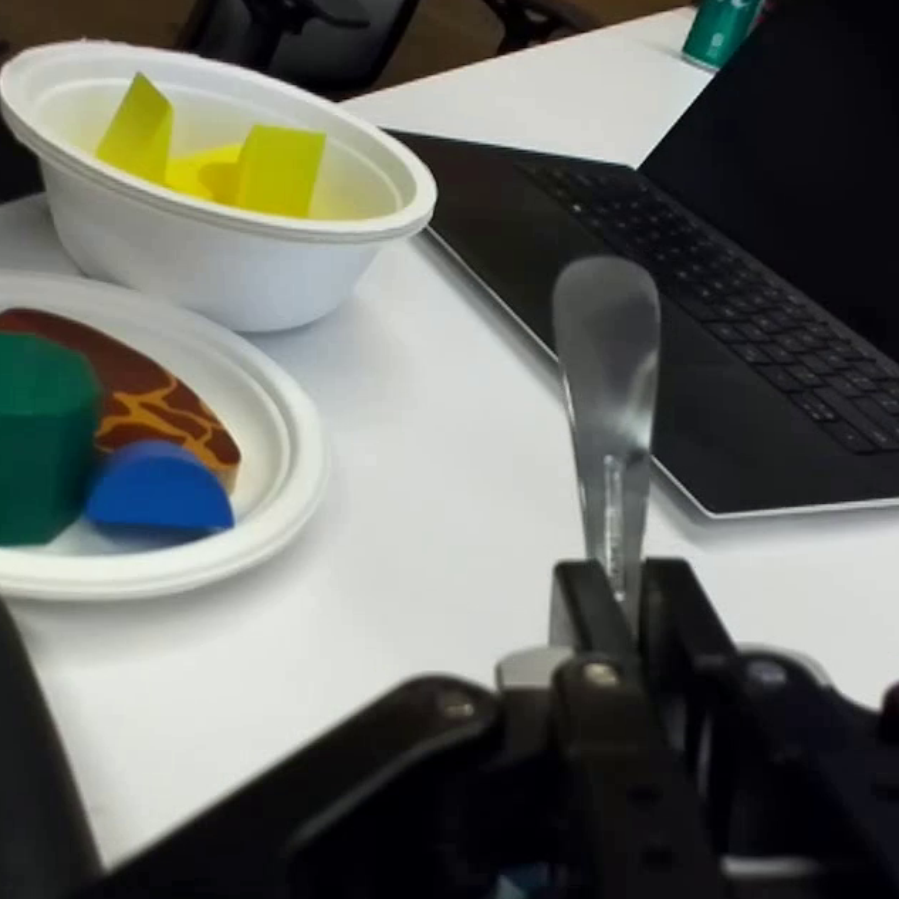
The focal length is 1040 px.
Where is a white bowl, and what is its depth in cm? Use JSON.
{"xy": [254, 267], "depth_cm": 34.1}
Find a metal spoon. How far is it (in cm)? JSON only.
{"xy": [608, 307], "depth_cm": 18.2}
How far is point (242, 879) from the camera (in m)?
0.092
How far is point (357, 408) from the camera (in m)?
0.369
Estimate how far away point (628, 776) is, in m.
0.100
